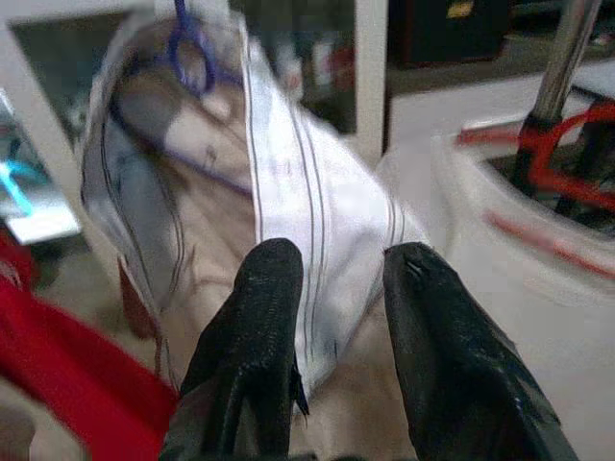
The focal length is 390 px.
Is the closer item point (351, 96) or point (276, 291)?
point (276, 291)

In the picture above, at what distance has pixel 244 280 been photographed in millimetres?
77

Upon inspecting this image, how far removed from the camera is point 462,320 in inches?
2.60

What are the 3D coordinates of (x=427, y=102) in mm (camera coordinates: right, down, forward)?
(265, -294, 870)

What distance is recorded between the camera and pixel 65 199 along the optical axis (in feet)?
2.541

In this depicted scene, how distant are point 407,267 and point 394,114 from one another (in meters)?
0.852

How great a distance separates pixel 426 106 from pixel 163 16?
0.780m

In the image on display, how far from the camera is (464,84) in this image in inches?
34.02

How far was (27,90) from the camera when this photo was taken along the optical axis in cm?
65.2

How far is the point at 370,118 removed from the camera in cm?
85.8

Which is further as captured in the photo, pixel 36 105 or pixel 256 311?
pixel 36 105

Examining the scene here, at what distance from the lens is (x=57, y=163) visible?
0.733m

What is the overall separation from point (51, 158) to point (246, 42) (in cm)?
71.8

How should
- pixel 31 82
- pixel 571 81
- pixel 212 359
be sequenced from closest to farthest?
pixel 212 359, pixel 571 81, pixel 31 82

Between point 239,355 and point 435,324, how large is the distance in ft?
0.110

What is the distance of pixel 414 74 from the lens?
86.5 cm

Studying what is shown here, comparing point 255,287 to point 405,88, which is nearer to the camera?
point 255,287

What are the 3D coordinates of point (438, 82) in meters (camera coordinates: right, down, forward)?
(0.287, -0.335, 0.856)

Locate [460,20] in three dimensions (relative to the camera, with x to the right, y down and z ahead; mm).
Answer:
(330, -464, 837)

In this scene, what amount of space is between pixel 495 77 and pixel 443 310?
96.5 cm

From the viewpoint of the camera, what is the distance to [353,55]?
0.808m

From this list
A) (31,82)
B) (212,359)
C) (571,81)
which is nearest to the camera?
(212,359)
